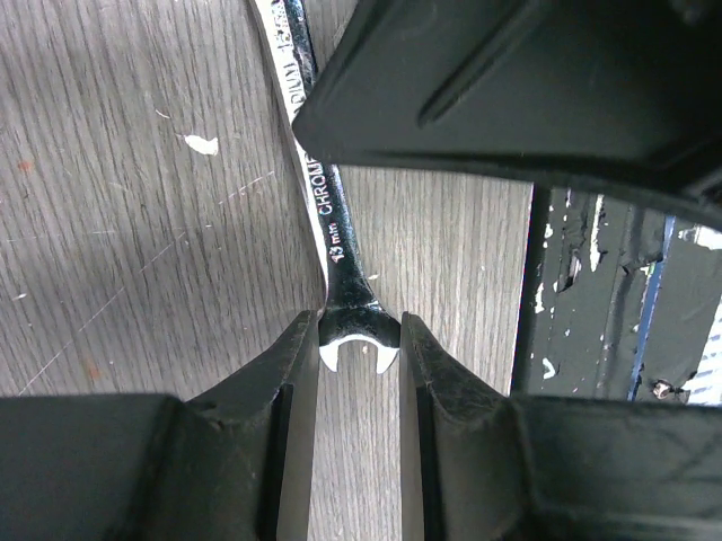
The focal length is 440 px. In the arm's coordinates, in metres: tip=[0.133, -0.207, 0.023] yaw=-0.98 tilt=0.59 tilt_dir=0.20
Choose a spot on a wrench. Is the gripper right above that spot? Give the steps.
Wrench: pixel (354, 316)
Spot straight below the gripper: (354, 322)
Offset right in the image: about -0.001 m
Offset up in the image: about 0.004 m
Image right, in the arm's axes = (cos(yaw), sin(yaw)) = (cos(-0.98), sin(-0.98)) = (0.557, -0.830)
Image up, in the arm's axes = (-sin(yaw), cos(yaw)) = (0.830, 0.557)
Move = offset right * image right + offset up * image up = -0.001 * (0.557, -0.830) + 0.004 * (0.830, 0.557) = (0.003, 0.003) m
Goal = tip + move = (0.133, -0.207) + (0.003, 0.003) = (0.136, -0.204) m
Distance to move = sqrt(0.003^2 + 0.003^2) = 0.004 m
Lined up (within 0.02 m)? 0.004 < 0.02, so yes
